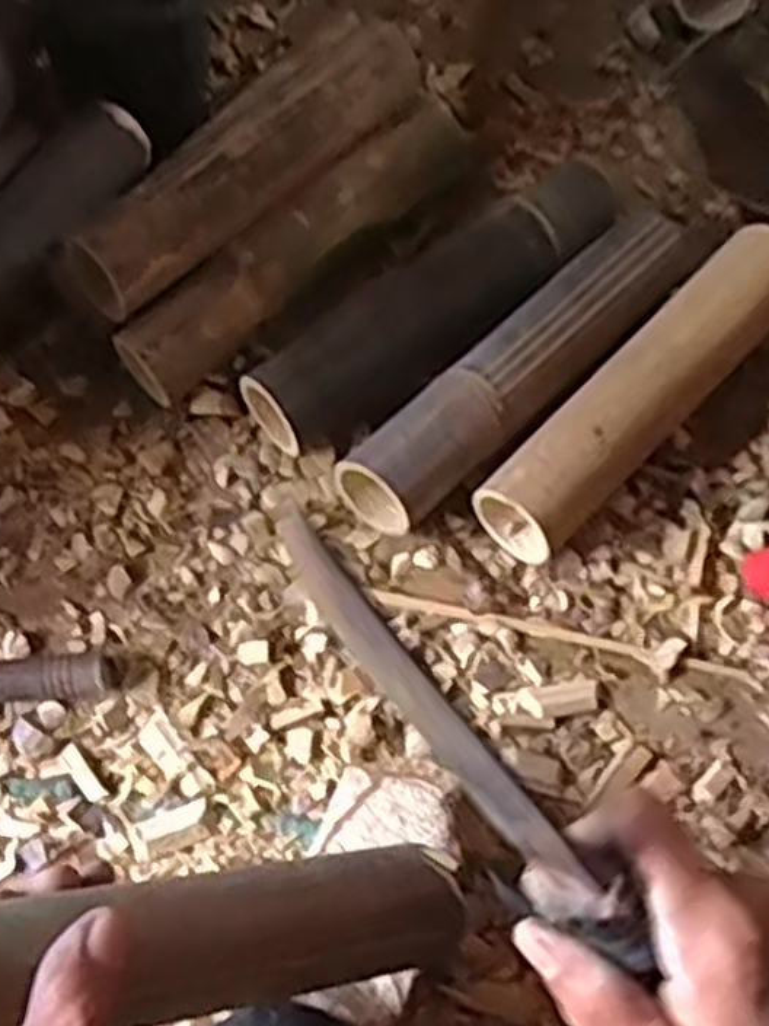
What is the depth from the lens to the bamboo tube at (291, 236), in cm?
71.5
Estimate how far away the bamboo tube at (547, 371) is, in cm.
68.1
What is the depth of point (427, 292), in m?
0.663
